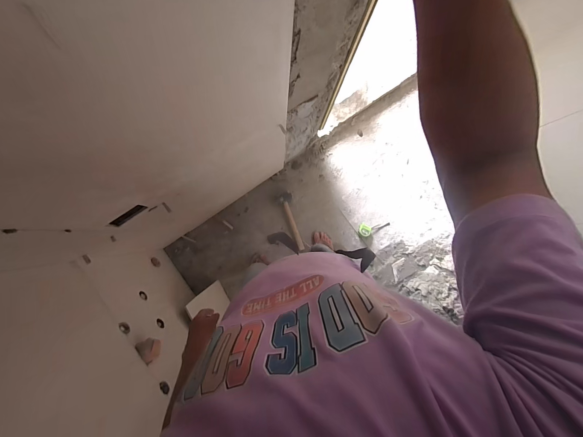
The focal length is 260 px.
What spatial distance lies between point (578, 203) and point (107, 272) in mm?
2338

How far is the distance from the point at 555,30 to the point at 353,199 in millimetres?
1085

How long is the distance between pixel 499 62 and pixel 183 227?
1.10 meters

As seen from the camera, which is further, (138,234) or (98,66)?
(138,234)

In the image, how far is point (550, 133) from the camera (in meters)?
1.40

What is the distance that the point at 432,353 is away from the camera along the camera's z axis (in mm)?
184

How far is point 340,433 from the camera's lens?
154mm

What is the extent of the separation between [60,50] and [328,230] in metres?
1.21

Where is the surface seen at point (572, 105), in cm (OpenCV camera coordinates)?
(136.1, -54.8, 124.4)

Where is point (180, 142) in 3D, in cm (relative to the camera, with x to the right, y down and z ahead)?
(-27.0, -18.4, 62.5)

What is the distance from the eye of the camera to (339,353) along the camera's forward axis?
0.656 feet

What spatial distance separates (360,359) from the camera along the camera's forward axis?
19.2cm

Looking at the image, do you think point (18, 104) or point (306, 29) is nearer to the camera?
point (18, 104)

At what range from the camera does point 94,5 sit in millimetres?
369

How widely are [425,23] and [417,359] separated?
284 mm

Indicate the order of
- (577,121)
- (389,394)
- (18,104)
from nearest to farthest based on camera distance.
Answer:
(389,394) < (18,104) < (577,121)

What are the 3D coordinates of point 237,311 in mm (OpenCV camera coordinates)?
(-71, 121, 336)

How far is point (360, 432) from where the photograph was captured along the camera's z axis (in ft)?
0.50

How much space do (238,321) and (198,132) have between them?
0.49 metres

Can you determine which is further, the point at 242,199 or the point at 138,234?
the point at 242,199

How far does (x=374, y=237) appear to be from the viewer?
1.44 metres

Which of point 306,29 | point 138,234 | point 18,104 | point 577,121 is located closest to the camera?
point 18,104

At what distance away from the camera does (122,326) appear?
0.74 metres
